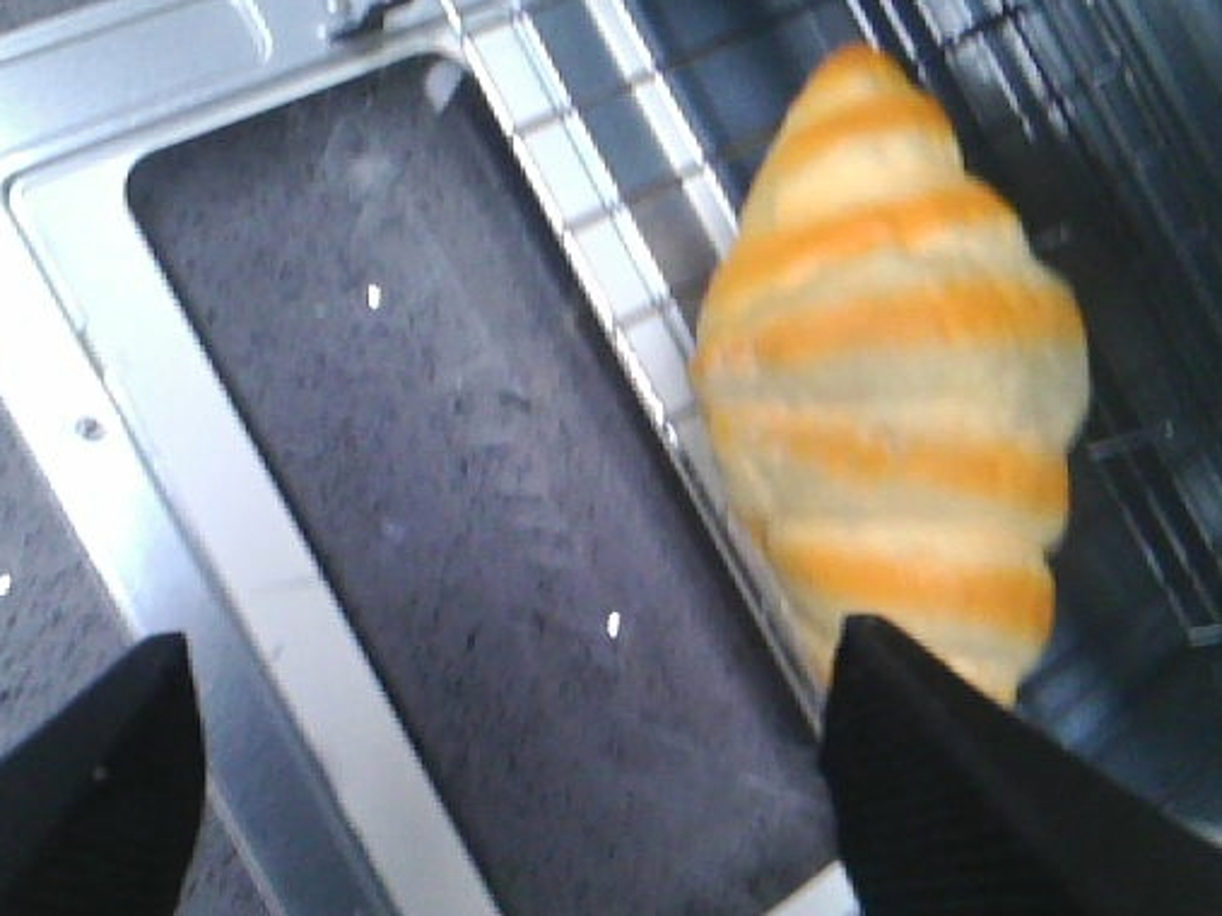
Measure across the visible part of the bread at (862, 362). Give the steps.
True size ≈ 7.5 cm
Opposite edges: (699, 336), (1085, 399)
Size in pixels = sqrt((1085 - 699)^2 + (399 - 336)^2) = 391 px
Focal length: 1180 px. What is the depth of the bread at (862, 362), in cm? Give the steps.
Depth = focal length * true size / size in pixels = 1180 * 7.5 / 391 = 22.6 cm
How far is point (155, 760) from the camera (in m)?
0.10
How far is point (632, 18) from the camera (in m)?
0.30
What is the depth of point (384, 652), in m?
0.29
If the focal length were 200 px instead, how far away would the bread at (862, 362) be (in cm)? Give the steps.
Depth = focal length * true size / size in pixels = 200 * 7.5 / 391 = 3.8 cm
